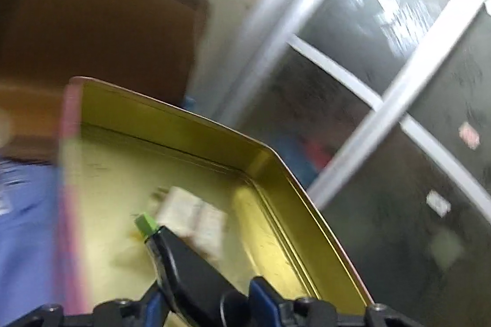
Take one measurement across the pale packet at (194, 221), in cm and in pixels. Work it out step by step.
True size ≈ 6.7 cm
Endpoints: (163, 198), (223, 242)
Apparent size = √((223 - 163)² + (242 - 198)²) = 74 px
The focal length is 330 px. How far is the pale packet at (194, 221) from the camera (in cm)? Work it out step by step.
Depth = focal length · true size / apparent size = 330 · 6.7 / 74 = 29.9 cm
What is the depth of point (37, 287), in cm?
20.1
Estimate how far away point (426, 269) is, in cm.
44.1
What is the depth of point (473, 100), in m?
0.368
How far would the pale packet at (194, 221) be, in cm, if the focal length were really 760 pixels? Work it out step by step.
Depth = focal length · true size / apparent size = 760 · 6.7 / 74 = 68.8 cm
